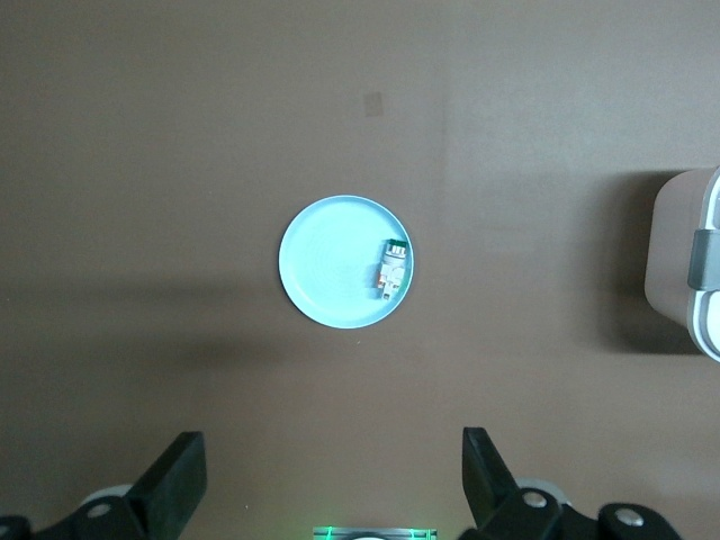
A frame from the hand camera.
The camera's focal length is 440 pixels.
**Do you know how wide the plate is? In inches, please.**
about 7.3 inches

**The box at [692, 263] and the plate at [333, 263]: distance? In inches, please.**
about 16.6 inches

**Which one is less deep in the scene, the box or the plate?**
the box

